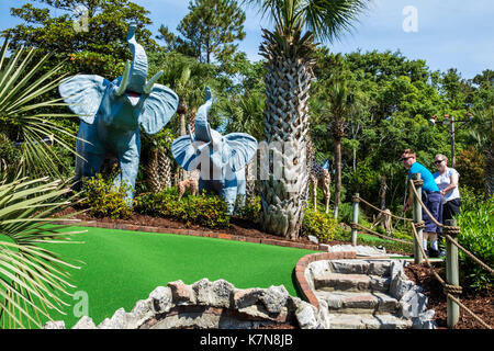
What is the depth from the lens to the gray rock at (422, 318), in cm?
453.7
